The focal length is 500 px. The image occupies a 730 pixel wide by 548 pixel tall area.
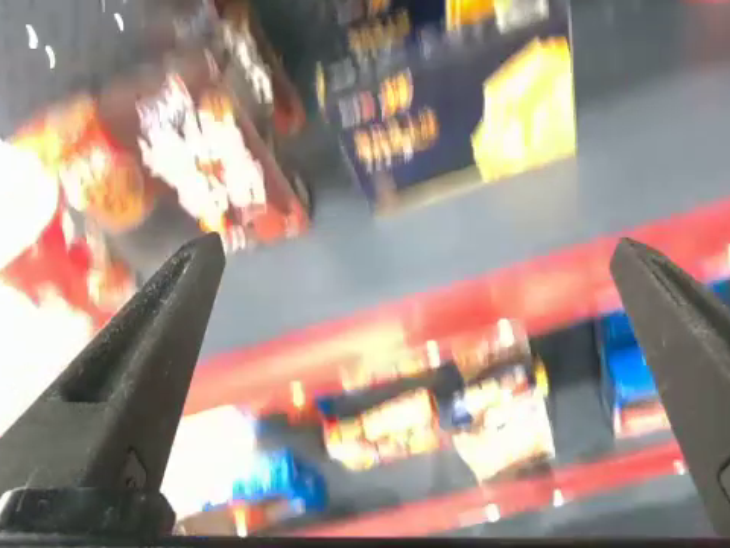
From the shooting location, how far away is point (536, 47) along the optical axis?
309 mm

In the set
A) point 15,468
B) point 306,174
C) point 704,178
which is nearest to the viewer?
point 15,468

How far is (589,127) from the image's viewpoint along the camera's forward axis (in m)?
0.373

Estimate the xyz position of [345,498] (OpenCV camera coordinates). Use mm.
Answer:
(-24, 293, 642)

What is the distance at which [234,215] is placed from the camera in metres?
0.411

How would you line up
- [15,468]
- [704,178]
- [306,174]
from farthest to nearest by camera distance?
[306,174]
[704,178]
[15,468]

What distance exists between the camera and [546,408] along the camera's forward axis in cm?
55.5

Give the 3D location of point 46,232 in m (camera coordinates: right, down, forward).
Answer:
(-0.241, -0.032, 0.380)

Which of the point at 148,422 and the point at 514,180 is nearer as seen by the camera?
the point at 148,422

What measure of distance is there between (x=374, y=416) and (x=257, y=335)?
0.303 m

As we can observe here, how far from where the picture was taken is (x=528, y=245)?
0.326 m

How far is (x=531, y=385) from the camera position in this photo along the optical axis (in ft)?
1.750

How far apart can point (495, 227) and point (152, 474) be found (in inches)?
11.74

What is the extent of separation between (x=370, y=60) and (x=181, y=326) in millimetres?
273

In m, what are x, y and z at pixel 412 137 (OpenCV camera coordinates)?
(0.034, -0.097, 0.353)

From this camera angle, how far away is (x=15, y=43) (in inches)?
19.40

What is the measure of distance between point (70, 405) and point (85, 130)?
46.0 cm

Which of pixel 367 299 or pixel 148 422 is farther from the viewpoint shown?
pixel 367 299

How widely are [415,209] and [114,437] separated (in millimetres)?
332

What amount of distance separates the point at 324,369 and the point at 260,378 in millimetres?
47

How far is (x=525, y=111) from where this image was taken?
34.1cm

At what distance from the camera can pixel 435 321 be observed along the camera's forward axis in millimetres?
322
